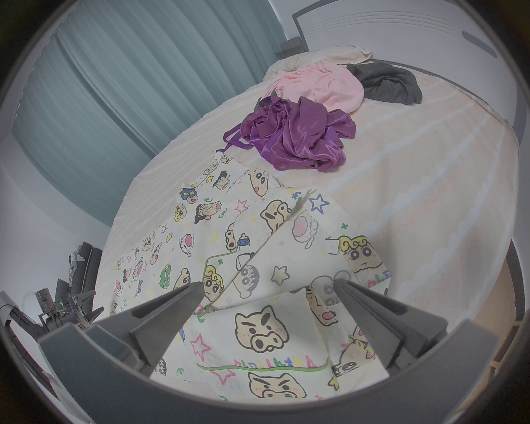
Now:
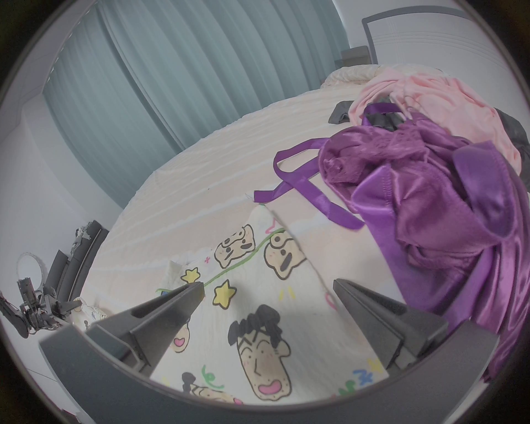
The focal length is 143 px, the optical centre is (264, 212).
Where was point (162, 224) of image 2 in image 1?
[169, 186]
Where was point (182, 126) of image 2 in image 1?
[152, 133]
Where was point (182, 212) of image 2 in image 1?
[181, 175]
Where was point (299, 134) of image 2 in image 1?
[237, 122]
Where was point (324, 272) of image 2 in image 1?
[239, 159]
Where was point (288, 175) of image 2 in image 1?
[230, 140]
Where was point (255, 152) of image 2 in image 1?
[216, 136]
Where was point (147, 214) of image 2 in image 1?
[151, 193]
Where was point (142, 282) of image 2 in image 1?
[166, 209]
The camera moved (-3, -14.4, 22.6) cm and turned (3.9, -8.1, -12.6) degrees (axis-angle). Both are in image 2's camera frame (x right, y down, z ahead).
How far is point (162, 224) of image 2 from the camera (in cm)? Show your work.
Same point in image 1: (169, 186)
Lens distortion: too large to triangulate
Depth by eye ≈ 25.4 cm
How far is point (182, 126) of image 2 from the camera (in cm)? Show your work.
Same point in image 1: (152, 133)
Lens distortion: too large to triangulate
Depth by eye ≈ 104.1 cm
